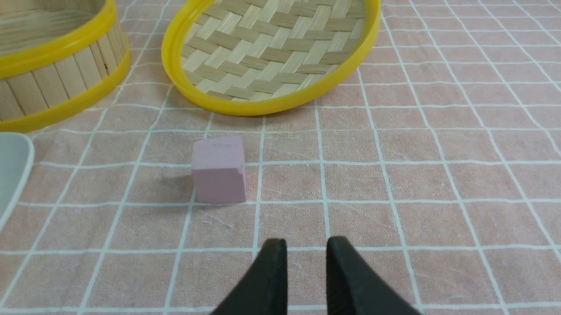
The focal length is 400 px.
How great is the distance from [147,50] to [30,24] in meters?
0.13

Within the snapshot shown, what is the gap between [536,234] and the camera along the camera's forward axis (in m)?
0.26

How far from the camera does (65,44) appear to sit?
0.34 meters

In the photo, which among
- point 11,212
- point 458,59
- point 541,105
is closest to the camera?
point 11,212

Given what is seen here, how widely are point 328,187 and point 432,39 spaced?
11.17 inches

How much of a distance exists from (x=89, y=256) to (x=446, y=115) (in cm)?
30.6

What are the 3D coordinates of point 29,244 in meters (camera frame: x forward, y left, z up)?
(0.259, 0.169, -0.052)

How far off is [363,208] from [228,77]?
0.20 m

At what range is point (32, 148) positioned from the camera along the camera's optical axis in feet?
0.95

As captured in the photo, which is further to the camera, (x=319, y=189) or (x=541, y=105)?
(x=541, y=105)

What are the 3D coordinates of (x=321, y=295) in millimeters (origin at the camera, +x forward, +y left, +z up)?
(230, -19, -76)

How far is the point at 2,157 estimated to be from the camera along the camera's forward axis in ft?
0.98

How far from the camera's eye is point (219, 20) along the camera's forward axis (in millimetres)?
448

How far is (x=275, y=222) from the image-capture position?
270 mm

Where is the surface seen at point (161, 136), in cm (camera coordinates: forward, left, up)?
(33.8, 10.8, 2.4)

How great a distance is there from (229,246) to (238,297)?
7.02 inches

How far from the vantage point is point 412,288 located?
0.23m

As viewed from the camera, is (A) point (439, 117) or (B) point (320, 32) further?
(B) point (320, 32)

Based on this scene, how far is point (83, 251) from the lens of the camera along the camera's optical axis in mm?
254

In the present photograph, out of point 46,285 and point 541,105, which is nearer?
point 46,285

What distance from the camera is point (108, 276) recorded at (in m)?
0.24

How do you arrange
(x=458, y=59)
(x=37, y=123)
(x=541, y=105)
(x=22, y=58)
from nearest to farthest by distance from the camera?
1. (x=22, y=58)
2. (x=37, y=123)
3. (x=541, y=105)
4. (x=458, y=59)

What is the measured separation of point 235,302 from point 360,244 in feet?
0.61
